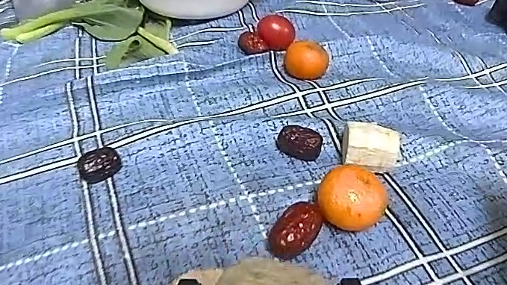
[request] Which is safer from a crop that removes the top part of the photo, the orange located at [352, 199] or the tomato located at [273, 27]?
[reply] the orange
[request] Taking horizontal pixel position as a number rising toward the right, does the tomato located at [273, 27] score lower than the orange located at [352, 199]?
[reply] yes
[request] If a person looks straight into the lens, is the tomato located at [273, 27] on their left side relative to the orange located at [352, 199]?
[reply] no
